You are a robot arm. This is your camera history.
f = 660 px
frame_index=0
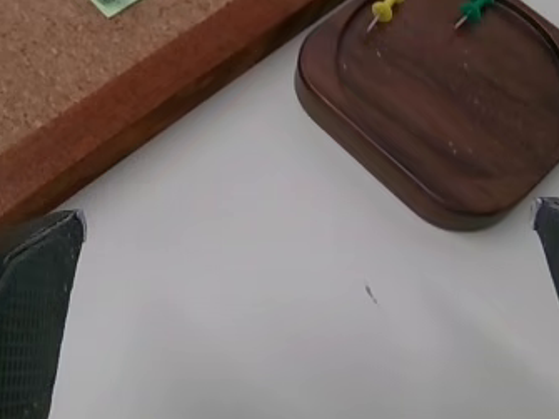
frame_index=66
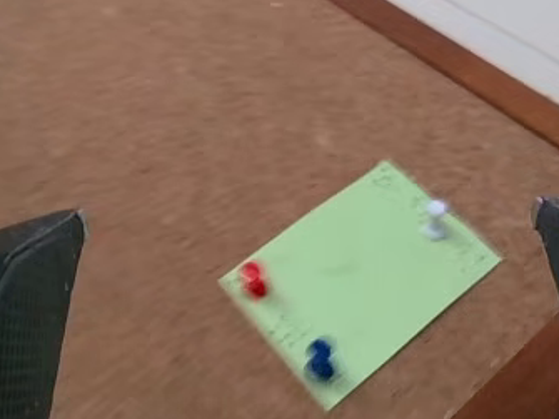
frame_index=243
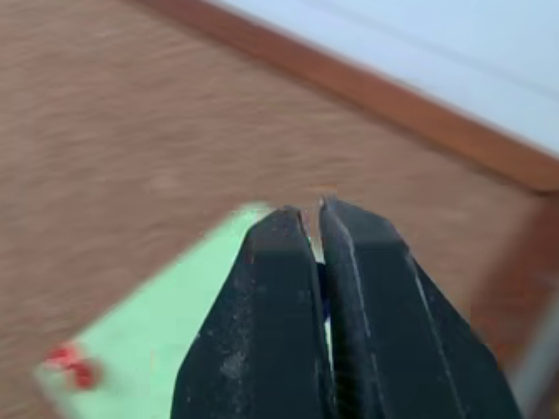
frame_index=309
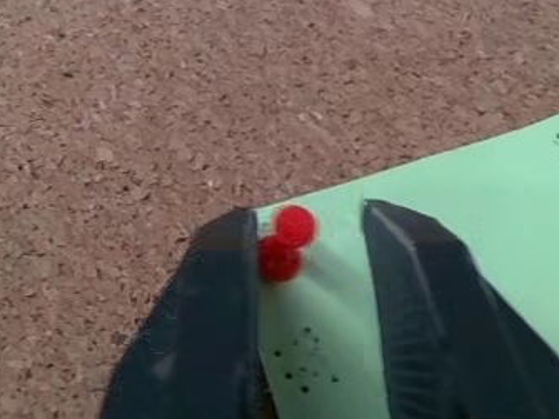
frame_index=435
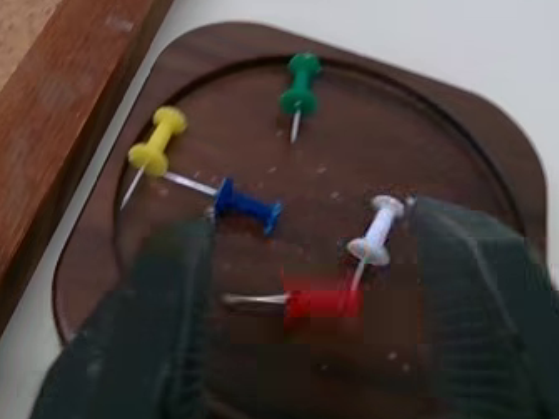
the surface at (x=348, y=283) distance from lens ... 12.7 cm
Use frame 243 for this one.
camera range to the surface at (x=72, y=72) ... 24.3 cm
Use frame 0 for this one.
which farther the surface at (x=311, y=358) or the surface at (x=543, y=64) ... the surface at (x=543, y=64)
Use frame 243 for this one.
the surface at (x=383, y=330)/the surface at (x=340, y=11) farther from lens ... the surface at (x=340, y=11)
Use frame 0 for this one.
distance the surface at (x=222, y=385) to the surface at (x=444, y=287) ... 7.2 cm
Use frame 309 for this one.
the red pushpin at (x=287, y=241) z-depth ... 10.4 cm
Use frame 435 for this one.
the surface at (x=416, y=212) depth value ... 9.5 cm
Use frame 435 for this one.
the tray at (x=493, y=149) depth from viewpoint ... 15.1 cm
